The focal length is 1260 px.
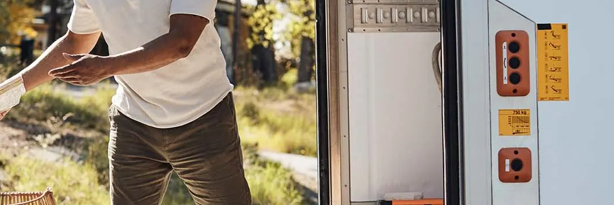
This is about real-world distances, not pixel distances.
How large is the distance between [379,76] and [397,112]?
0.16 m

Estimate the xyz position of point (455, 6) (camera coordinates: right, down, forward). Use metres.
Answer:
(0.42, -0.27, 3.63)

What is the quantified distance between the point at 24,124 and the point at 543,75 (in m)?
8.96

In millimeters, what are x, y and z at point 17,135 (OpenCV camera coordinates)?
(-2617, 300, 11277)

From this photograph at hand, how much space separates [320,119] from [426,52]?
1.74ft

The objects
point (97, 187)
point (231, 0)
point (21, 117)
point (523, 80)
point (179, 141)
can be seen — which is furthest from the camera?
point (231, 0)

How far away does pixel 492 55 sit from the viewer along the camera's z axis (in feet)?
11.9

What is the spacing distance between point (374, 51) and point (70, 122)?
815cm

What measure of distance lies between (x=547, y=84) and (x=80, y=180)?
6.88m

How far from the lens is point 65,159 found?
1048 centimetres

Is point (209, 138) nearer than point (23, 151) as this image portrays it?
Yes

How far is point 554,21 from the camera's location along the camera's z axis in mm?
3642

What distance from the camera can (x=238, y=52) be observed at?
30.3 meters

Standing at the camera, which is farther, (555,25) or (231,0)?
(231,0)

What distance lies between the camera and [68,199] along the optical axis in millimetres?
9539

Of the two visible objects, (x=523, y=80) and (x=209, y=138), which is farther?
(x=209, y=138)

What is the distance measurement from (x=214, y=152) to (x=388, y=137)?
808 millimetres

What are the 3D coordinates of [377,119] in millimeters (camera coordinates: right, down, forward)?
(265, 63, 4831)

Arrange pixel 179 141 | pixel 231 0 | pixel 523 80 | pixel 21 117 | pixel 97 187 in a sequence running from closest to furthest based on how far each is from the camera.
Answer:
pixel 523 80, pixel 179 141, pixel 97 187, pixel 21 117, pixel 231 0

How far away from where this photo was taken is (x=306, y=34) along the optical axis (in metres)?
15.9

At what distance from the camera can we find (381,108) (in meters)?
4.84

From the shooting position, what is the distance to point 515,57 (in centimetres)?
363

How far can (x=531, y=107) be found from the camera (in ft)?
11.9
